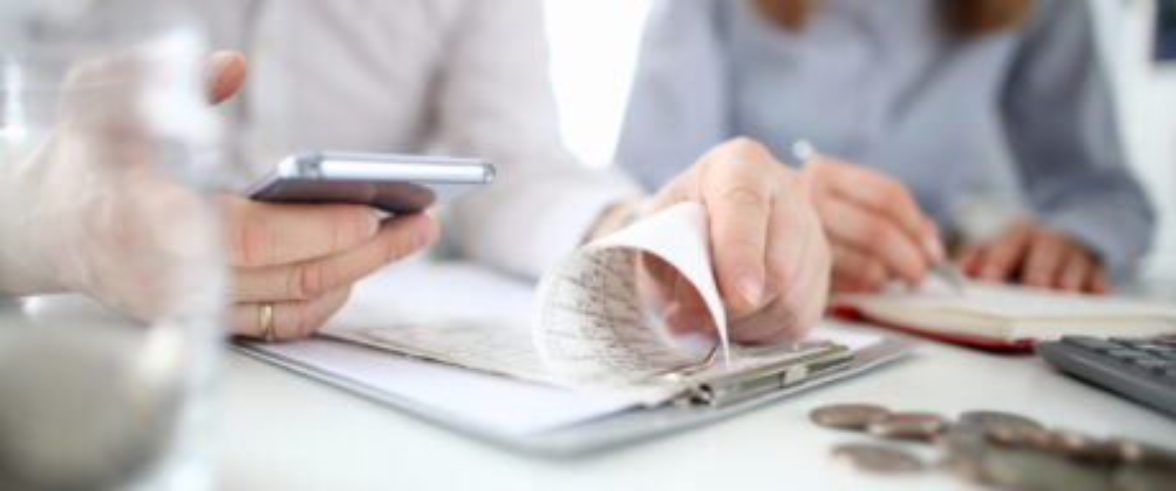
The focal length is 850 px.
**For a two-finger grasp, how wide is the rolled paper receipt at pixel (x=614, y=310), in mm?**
approx. 86 mm

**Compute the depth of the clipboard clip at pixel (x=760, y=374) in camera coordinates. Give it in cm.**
approx. 41.3 cm

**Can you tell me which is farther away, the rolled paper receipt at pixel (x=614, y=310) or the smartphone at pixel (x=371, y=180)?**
the rolled paper receipt

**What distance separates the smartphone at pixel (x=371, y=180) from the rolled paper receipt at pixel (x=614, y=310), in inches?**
approx. 6.8 in

